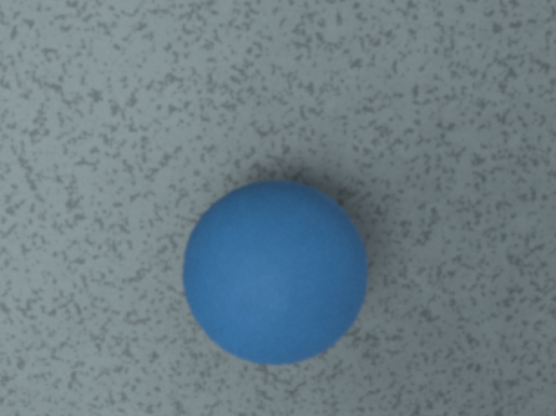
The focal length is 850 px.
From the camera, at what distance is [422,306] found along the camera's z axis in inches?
9.87

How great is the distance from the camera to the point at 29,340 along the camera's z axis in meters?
0.244

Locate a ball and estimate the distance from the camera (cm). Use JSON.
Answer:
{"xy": [276, 272], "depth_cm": 19.5}

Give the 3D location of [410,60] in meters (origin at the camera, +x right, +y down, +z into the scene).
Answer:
(0.035, -0.040, 0.231)

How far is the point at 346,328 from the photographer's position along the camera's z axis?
210 mm

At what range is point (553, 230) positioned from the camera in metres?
0.248

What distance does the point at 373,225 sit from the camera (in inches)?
9.56

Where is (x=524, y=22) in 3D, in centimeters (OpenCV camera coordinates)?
(6.5, -4.9, 23.1)

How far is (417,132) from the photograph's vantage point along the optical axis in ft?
0.776

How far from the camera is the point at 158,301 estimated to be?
0.244 meters

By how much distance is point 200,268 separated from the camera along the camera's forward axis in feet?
0.666

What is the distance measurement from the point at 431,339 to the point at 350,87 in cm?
7.9
